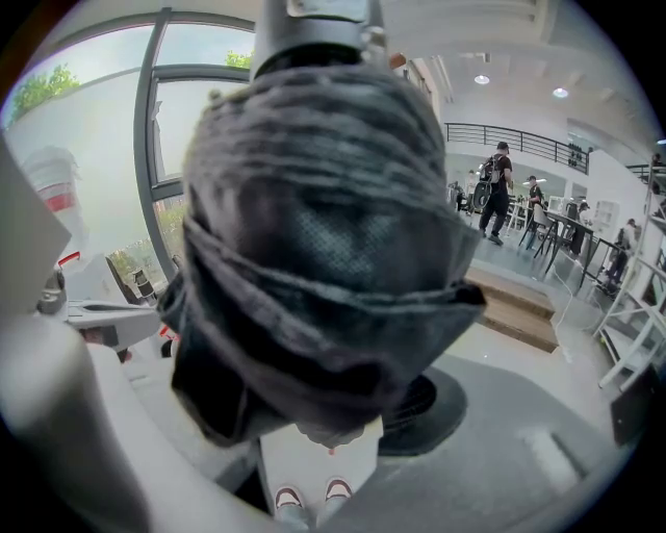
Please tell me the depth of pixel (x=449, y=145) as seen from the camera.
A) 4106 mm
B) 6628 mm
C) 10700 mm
A)

